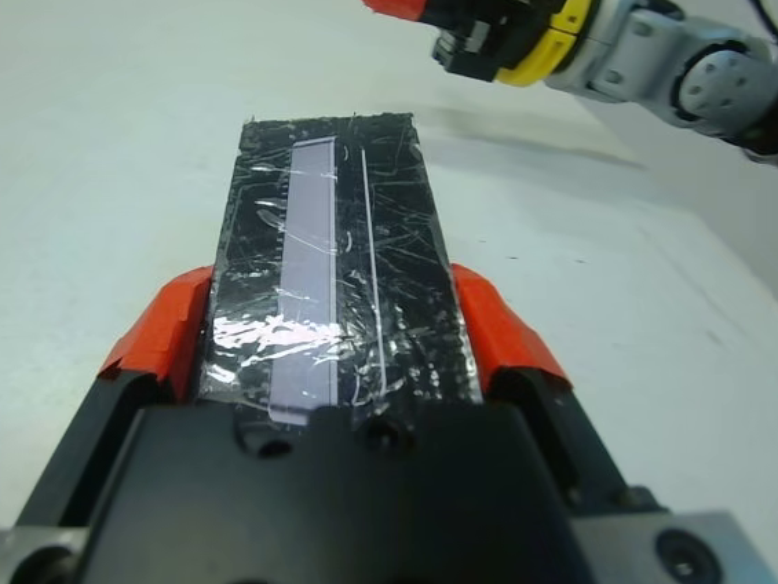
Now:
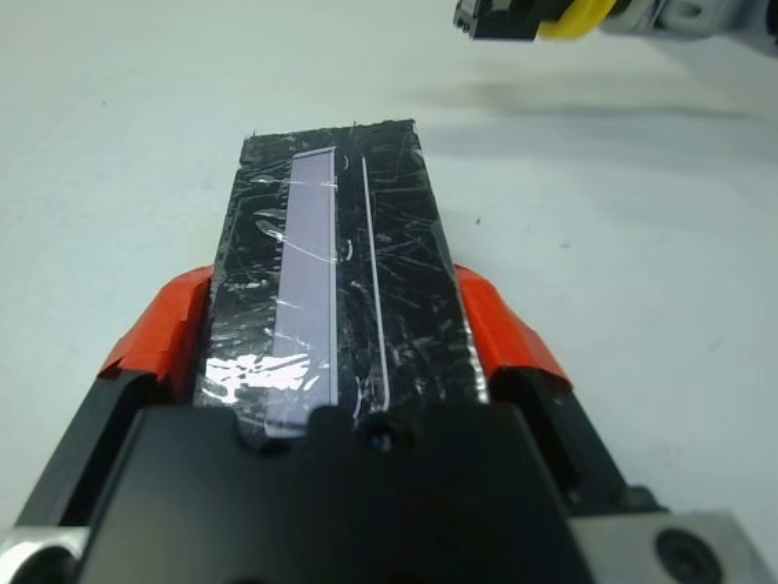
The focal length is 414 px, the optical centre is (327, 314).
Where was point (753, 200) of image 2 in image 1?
[644, 231]
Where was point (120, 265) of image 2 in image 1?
[133, 216]
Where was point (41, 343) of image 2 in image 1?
[64, 275]
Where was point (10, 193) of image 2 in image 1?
[6, 134]
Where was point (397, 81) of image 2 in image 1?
[375, 94]
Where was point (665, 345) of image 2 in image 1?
[576, 324]
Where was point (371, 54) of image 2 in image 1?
[351, 65]
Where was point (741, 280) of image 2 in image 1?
[630, 286]
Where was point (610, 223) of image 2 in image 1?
[541, 235]
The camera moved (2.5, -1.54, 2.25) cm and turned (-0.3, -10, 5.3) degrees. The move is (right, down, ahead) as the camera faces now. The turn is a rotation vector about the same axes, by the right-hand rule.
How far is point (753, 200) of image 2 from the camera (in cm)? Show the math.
Same point in image 1: (644, 231)
Lens distortion: too large to triangulate
Estimated depth ~ 15.9 cm
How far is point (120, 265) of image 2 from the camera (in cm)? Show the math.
Same point in image 1: (133, 216)
Lens distortion: small
With the camera's turn undone = (133, 216) rotated by (0.3, 10, -5.3) degrees = (207, 234)
Shift in x = 207 - 120 = 87 px
Pixels from centre = 207 - 327 = -120 px
Depth = (focal length * move right - pixels from centre * move ahead) / shift = (414 * 2.5 - (-120) * 2.25) / 87 = (1035 - (-270)) / 87 = 1305 / 87 = 15.0 cm
